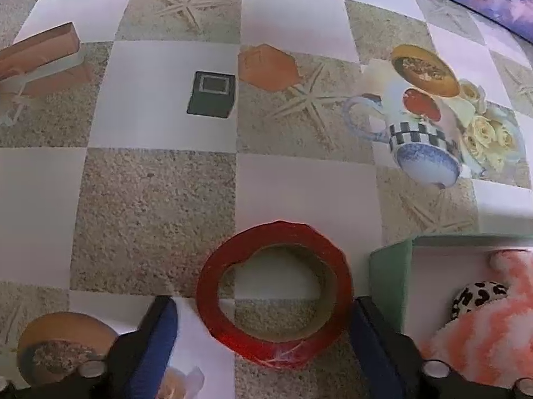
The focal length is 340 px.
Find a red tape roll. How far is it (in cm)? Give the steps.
Location: (294, 351)
Edges: (219, 246), (335, 341)
Size in the image = √((335 − 219)² + (341 − 246)²) = 150 px
Real size ≈ 5.6 cm
Depth = focal length × real size / size in the image = 340 × 5.6 / 150 = 12.7 cm
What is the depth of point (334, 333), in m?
0.122
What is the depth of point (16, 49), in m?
0.141
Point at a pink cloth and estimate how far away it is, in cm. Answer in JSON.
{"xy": [529, 334], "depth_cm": 8.4}
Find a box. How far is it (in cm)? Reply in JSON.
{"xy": [417, 276], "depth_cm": 14.3}
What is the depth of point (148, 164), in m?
0.139
